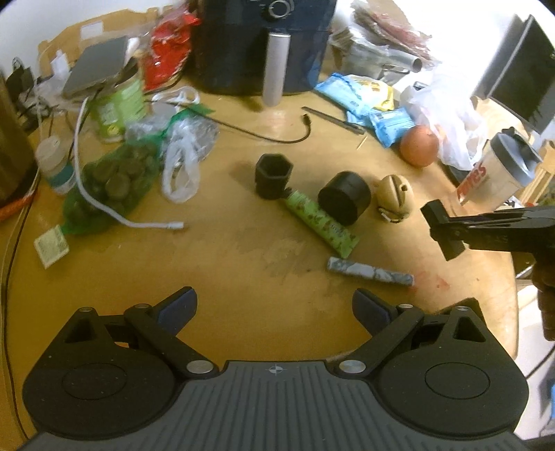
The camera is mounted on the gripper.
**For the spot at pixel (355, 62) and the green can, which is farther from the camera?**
spot at pixel (355, 62)

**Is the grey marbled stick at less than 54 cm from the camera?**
Yes.

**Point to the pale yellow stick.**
Not in view.

